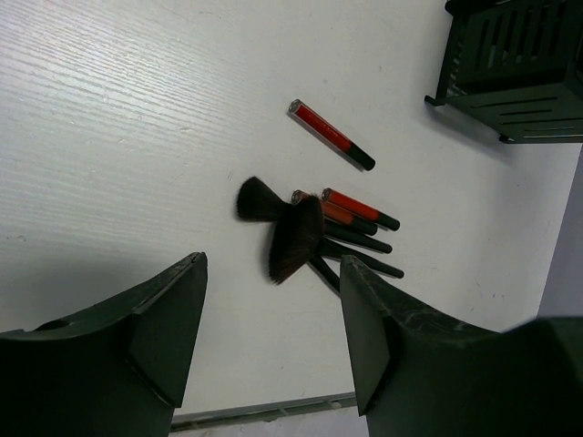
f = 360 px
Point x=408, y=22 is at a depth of 35.7 centimeters.
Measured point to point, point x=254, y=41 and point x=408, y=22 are 18.1 centimeters apart.
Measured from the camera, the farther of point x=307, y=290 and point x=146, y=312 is point x=307, y=290.
